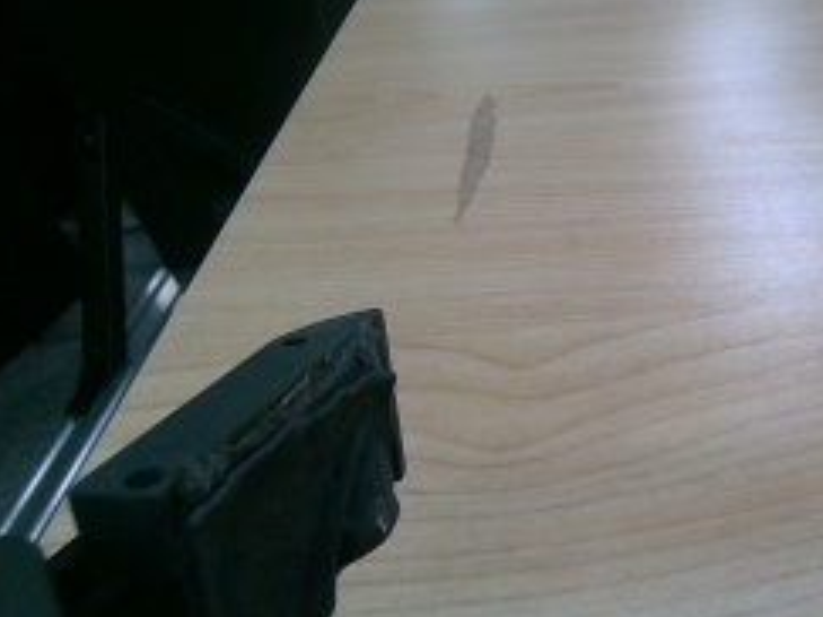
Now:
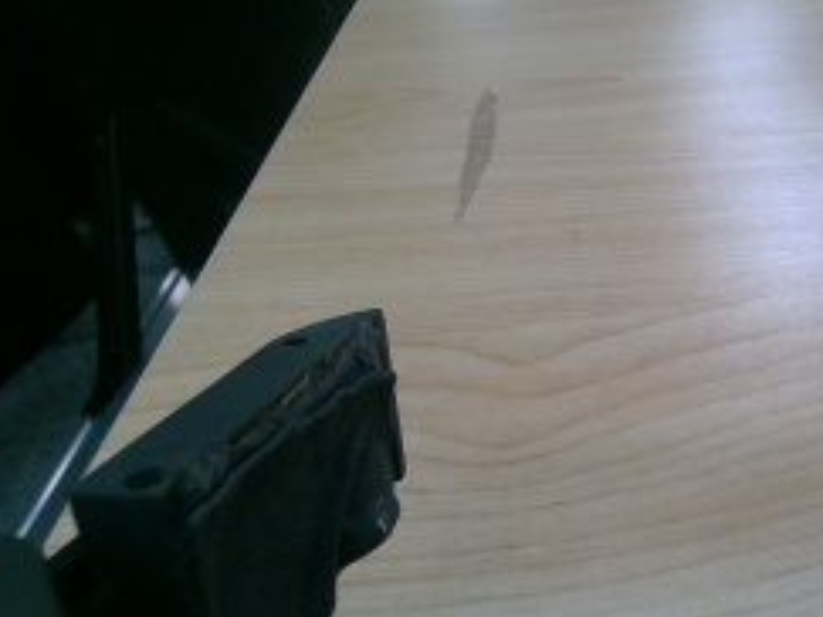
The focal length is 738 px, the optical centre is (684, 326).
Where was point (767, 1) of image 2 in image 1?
[764, 11]
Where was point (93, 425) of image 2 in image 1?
[75, 425]
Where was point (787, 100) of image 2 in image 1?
[784, 109]
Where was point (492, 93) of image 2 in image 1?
[491, 97]
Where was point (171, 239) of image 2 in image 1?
[158, 238]
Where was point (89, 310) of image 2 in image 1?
[74, 309]
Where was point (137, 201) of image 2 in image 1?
[124, 200]
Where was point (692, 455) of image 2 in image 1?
[691, 460]
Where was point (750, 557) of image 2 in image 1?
[748, 561]
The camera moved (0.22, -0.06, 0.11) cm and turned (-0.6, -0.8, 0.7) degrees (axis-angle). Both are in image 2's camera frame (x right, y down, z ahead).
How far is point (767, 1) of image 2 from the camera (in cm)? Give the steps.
In image 1: (764, 11)
Lens distortion: small
Without the rotation = (764, 11) rotated by (0.6, 0.8, -0.7) degrees = (771, 0)
Parallax in x = 771 - 767 = 4 px, too small to triangulate
Estimated depth ≈ 36.8 cm
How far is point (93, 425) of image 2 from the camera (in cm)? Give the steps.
In image 1: (75, 425)
Lens distortion: small
Without the rotation = (75, 425) rotated by (0.6, 0.8, -0.7) degrees = (94, 423)
Parallax in y = 423 - 425 = -2 px, too small to triangulate
Estimated depth ≈ 100.0 cm
